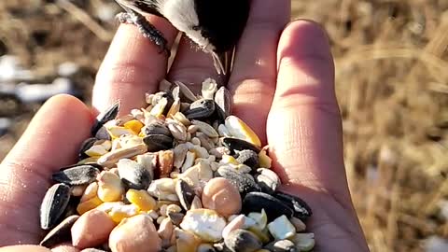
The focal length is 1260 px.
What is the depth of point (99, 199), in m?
0.285
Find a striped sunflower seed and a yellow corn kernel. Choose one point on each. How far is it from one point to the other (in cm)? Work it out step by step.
Striped sunflower seed: at (77, 175), depth ≈ 29.1 cm
Yellow corn kernel: at (242, 130), depth ≈ 30.5 cm
Difference in the image plane ≈ 4.0 cm
Depth difference = 30.5 - 29.1 = 1.4 cm
Distance = √(difference in the image plane² + depth difference²) = √(4.0² + 1.4²) = 4.2 cm
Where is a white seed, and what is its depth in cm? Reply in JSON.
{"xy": [203, 224], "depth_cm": 27.3}
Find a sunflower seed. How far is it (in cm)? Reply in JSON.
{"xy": [267, 204], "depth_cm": 28.1}
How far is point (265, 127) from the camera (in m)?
0.314
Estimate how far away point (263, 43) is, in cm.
33.6
